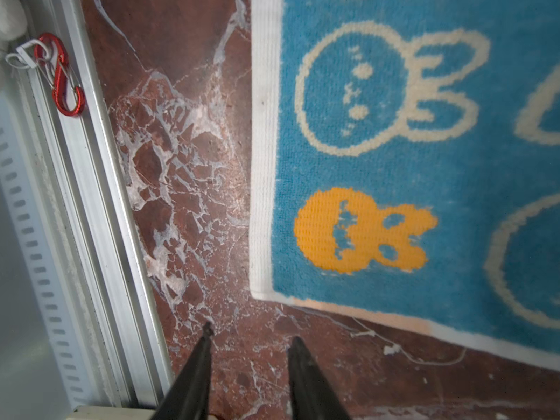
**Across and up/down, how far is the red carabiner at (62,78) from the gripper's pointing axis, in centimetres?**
Move 12.2cm to the left and 9.1cm up.

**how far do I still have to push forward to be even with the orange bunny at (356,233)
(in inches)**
Looks like 1.4in.

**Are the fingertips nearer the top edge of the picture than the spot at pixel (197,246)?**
No.

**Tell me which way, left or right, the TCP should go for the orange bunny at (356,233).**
Right, I think.

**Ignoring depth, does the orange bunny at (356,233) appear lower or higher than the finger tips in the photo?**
The orange bunny at (356,233) is higher in the photo.

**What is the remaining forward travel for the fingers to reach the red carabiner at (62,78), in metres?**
Roughly 0.120m.

